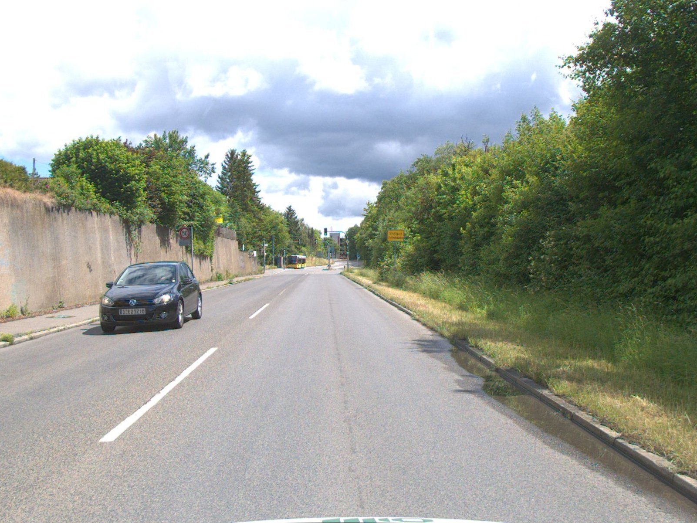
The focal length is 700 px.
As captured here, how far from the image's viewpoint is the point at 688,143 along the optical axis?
1414 centimetres

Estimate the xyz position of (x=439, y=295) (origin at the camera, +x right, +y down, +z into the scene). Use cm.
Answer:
(348, 123, 2693)

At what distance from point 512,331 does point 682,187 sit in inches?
167

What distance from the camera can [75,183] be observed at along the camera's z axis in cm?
2664

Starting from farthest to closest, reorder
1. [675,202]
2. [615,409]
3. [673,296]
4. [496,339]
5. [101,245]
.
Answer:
1. [101,245]
2. [673,296]
3. [675,202]
4. [496,339]
5. [615,409]

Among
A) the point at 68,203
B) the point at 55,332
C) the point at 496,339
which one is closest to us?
the point at 496,339

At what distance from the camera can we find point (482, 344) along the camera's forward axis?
38.8 ft

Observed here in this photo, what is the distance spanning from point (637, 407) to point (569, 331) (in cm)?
643

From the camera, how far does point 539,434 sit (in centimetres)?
617

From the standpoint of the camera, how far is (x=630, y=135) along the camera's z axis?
48.5ft

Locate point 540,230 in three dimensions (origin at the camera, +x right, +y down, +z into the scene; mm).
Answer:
(6065, -922, 22300)

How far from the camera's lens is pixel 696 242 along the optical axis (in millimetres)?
12558

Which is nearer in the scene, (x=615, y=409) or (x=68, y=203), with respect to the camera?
(x=615, y=409)

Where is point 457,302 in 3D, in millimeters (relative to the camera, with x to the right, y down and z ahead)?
(3609, 1295, 23424)

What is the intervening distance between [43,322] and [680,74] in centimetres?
1563

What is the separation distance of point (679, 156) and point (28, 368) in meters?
12.1

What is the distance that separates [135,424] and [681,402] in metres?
5.61

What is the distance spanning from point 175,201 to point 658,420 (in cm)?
3297

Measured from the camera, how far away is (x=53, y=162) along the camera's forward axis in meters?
30.5

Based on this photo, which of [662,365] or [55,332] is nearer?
[662,365]

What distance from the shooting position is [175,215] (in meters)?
37.5

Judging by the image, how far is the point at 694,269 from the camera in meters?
12.0
